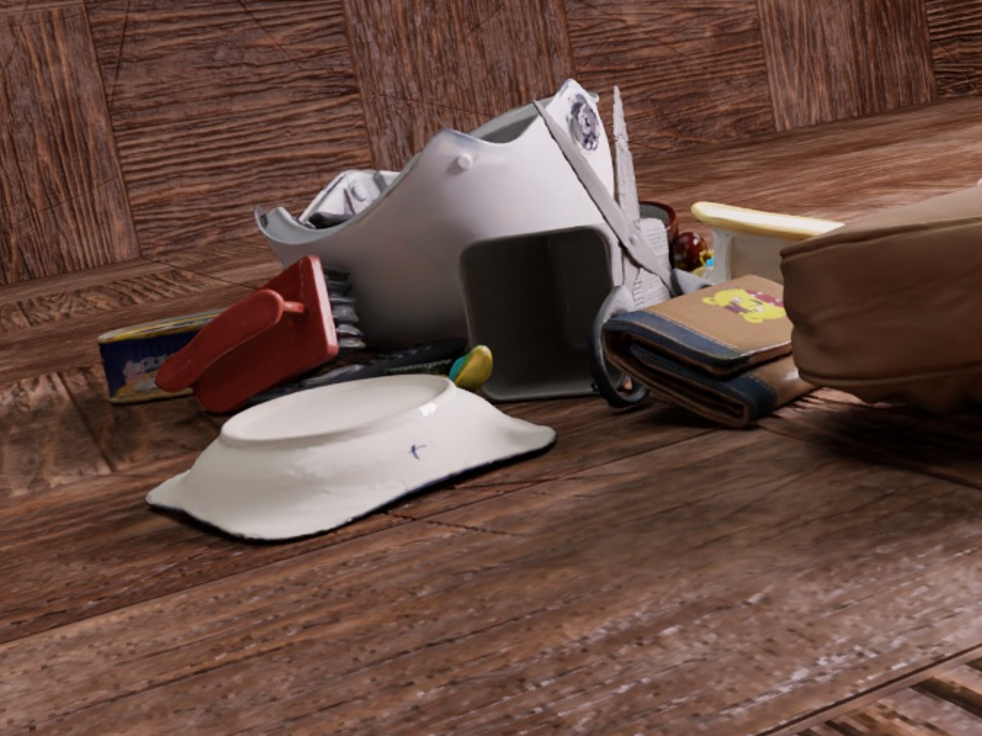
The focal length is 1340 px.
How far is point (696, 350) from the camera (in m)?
0.63
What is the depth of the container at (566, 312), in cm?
76.2
